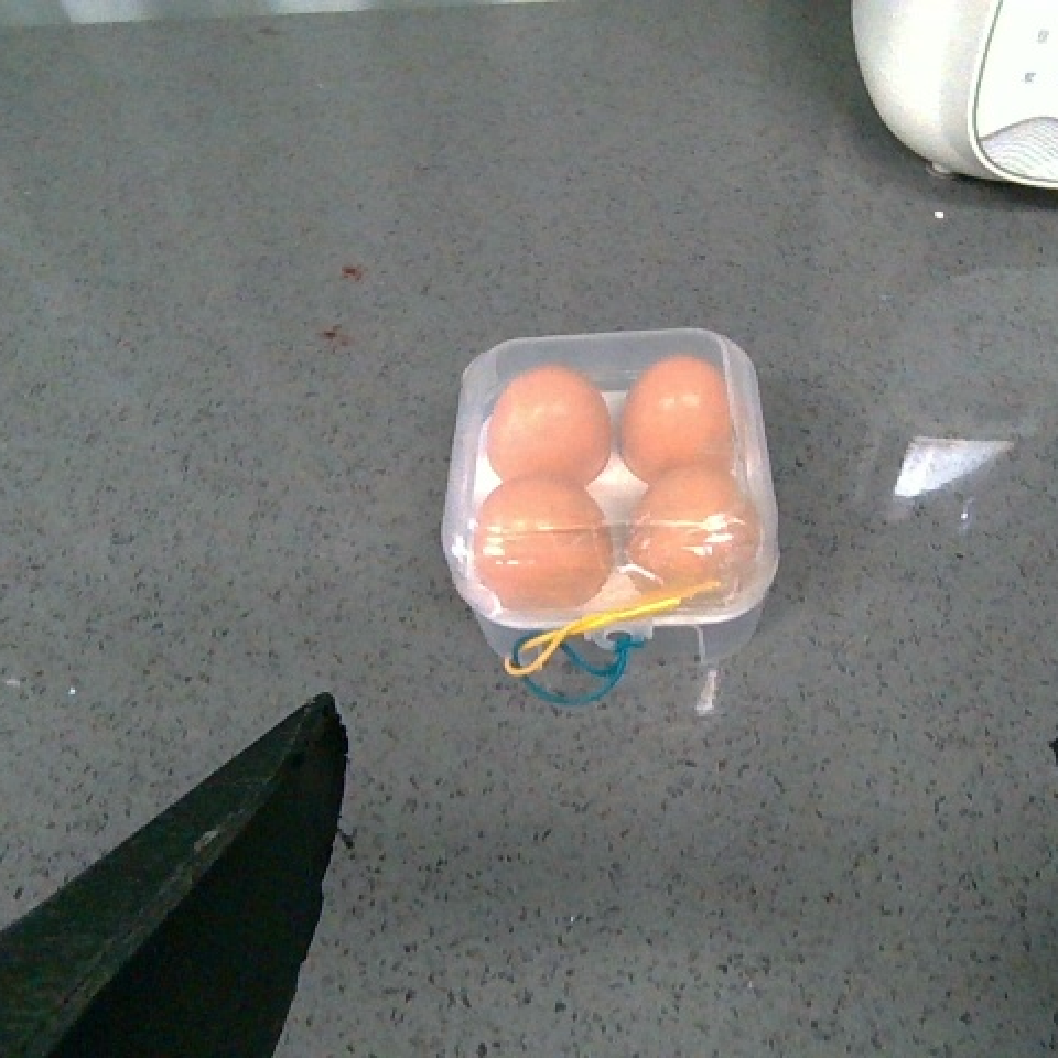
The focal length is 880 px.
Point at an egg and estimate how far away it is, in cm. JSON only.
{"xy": [547, 428], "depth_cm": 27.8}
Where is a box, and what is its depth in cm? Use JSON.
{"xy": [708, 563], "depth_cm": 25.5}
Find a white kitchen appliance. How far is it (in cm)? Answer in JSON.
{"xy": [1048, 93], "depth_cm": 38.3}
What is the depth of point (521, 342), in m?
0.289
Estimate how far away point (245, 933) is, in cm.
7.8
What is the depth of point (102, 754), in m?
0.276
